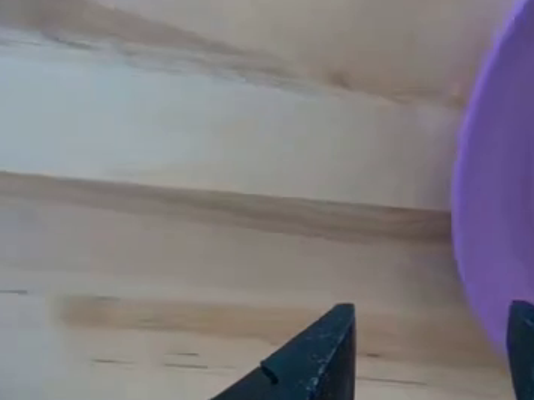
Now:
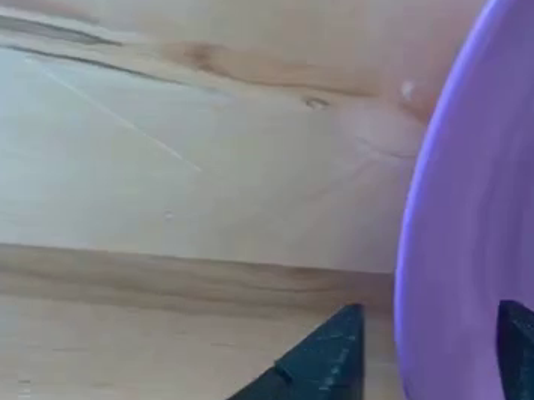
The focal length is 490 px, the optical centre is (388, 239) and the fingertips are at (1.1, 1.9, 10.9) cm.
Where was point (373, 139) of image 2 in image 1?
[436, 123]
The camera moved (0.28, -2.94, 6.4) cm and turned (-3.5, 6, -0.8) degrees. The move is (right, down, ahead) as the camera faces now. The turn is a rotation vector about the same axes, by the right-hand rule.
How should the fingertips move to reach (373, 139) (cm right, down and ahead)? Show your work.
Match in image 1: (436, 123)
Lens distortion: small
Corrected for the turn = (436, 123) rotated by (3.5, -6, 0.8) degrees = (387, 92)
Shift in y = 92 - 139 = -47 px
Pixels from centre = 92 - 239 = -147 px
Depth = (focal length * move down - pixels from centre * move ahead) / shift = (490 * (-2.94) - (-147) * 6.4) / (-47) = (-1440.6 - (-940.8)) / (-47) = -499.8 / (-47) = 10.6 cm
Right of the camera = (x - centre x) * depth / focal length = (373 - 388) * 10.6 / 490 = -0.3 cm
Down from the camera = (y - centre y) * depth / focal length = (139 - 239) * 10.6 / 490 = -2.2 cm
From the fingertips = (right, down, depth) - fingertips = (-0.3, -2.2, 10.6) - (1.1, 1.9, 10.9) = (-1.4, -4.1, -0.3) cm
Would the fingertips close on that exact spot? no
